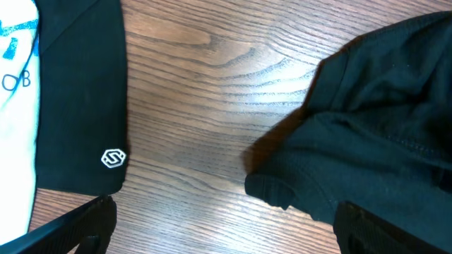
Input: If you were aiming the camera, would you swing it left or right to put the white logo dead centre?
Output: Left.
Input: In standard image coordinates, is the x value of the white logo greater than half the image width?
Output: No.
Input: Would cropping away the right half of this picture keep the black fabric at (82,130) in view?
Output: Yes.
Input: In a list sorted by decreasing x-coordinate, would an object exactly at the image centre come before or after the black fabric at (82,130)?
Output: Before.
